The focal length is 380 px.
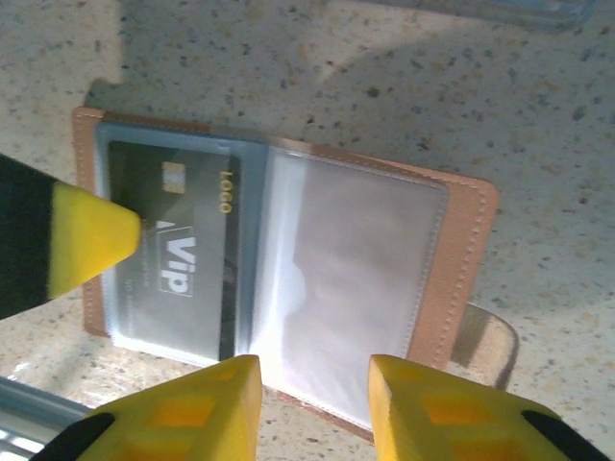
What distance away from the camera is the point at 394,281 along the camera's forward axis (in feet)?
0.43

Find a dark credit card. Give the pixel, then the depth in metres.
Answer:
[182,288], 0.149 metres

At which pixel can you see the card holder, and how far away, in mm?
(467, 230), 122 mm

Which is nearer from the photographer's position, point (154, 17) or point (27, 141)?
point (154, 17)

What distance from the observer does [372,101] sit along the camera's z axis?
125 mm

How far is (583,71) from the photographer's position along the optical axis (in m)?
0.11

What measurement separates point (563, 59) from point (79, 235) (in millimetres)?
154

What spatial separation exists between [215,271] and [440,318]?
0.08 metres

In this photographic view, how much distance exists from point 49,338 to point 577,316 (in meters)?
0.24

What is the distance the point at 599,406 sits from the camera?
0.14 m

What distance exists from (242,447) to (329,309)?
0.07 metres

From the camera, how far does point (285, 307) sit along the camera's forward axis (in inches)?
5.63

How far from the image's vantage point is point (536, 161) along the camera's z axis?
12.0 cm

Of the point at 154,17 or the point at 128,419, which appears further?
the point at 154,17

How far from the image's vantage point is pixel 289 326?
0.15m

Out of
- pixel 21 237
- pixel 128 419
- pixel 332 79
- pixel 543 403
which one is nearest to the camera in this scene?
pixel 128 419

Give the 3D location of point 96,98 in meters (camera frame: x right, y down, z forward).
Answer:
(-0.084, -0.054, 0.147)

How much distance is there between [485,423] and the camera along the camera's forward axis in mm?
61

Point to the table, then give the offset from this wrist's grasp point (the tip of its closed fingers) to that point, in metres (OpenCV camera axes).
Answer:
(539, 116), offset (0.071, -0.071, 0.023)

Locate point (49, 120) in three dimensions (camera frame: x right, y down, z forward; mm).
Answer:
(-108, -47, 155)
